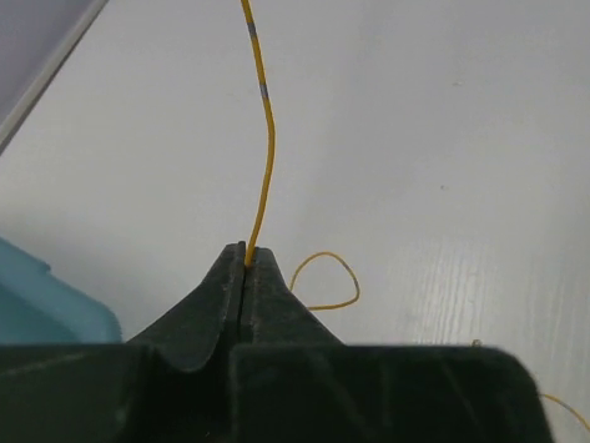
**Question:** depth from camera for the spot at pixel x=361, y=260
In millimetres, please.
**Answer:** About 317 millimetres

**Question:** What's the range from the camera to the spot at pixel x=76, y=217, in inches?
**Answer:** About 16.6 inches

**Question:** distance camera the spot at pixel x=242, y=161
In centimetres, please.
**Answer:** About 39.3 centimetres

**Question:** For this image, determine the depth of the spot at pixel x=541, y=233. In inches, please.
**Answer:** About 11.4 inches

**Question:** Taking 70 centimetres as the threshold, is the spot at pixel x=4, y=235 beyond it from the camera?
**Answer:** Nope

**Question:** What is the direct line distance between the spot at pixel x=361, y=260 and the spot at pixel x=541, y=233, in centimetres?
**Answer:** About 10.6 centimetres

